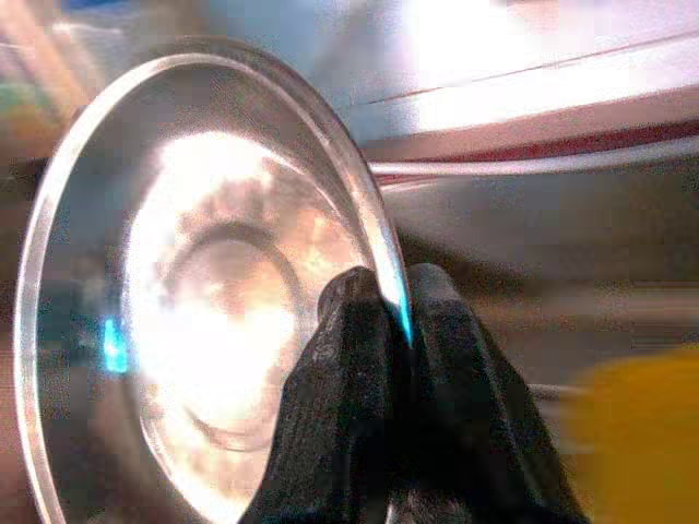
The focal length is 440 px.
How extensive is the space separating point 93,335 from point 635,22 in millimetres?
399

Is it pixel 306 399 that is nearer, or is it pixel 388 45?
pixel 306 399

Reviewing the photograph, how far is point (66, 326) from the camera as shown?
0.17m

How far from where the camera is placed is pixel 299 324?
13.6 cm

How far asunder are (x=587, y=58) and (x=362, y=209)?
348 millimetres

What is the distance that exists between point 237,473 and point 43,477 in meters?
0.08

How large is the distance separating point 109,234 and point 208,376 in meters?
0.07

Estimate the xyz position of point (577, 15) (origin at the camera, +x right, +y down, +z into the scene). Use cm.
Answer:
(17.3, -18.1, 32.6)

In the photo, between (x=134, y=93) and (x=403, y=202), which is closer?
(x=134, y=93)

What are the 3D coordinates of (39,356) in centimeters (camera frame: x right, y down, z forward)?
(-12.1, 3.9, 17.0)

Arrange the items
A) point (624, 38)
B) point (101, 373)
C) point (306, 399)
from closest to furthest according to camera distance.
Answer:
point (306, 399) < point (101, 373) < point (624, 38)

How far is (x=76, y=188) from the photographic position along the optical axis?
0.532 feet

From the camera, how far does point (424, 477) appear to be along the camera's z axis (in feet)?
0.21

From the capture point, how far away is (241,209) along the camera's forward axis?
0.486 ft

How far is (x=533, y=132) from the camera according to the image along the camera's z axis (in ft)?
1.13

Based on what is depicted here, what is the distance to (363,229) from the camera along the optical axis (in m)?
0.09

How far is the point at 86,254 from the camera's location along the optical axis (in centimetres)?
17.4

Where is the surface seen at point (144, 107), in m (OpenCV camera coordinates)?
(-0.065, -0.048, 0.140)

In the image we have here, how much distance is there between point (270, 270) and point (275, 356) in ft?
0.09

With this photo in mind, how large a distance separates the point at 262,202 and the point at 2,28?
289mm

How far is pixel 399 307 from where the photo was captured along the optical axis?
0.252 ft

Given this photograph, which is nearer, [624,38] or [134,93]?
[134,93]

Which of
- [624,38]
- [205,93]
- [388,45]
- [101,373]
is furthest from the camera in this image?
[388,45]
